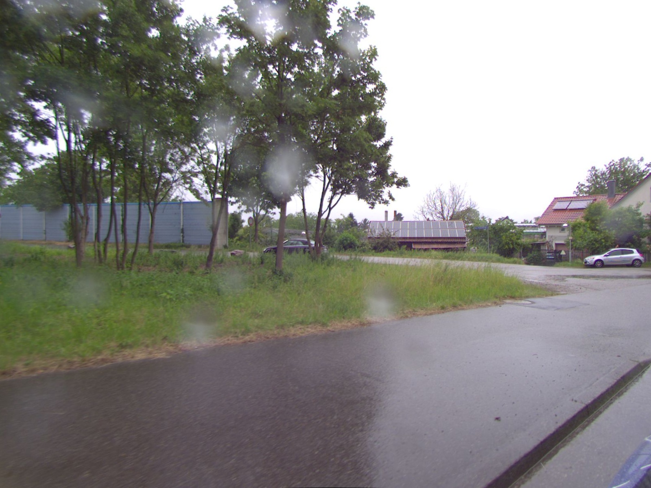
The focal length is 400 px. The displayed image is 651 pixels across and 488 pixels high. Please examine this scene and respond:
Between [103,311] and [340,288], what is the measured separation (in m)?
4.99

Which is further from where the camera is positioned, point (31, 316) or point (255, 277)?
point (255, 277)

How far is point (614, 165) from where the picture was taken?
239ft

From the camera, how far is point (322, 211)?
21.6 m

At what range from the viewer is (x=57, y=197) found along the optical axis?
46069mm

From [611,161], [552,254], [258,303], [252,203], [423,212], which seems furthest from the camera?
[611,161]

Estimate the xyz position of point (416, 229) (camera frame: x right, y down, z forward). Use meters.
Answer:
(9.59, -1.44, 42.43)

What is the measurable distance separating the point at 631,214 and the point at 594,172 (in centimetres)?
5116

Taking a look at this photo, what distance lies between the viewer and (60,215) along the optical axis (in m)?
46.1

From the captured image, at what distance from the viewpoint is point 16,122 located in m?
9.79

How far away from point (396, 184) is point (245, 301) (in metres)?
14.3

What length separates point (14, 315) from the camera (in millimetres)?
5316

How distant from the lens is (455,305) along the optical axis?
331 inches

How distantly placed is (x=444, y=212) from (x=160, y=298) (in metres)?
43.8

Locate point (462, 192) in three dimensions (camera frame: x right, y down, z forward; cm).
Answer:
(1621, -586, 4718)

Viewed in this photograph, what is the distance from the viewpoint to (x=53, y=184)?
152ft

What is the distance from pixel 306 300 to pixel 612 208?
39.3m

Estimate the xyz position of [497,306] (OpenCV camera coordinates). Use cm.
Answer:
(371, 129, 865)

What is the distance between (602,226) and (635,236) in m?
2.44

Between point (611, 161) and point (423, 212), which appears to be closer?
point (423, 212)

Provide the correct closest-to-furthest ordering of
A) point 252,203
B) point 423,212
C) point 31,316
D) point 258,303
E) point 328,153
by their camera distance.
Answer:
point 31,316, point 258,303, point 328,153, point 252,203, point 423,212

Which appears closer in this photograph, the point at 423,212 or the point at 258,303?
the point at 258,303

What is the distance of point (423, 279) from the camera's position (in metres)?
10.1
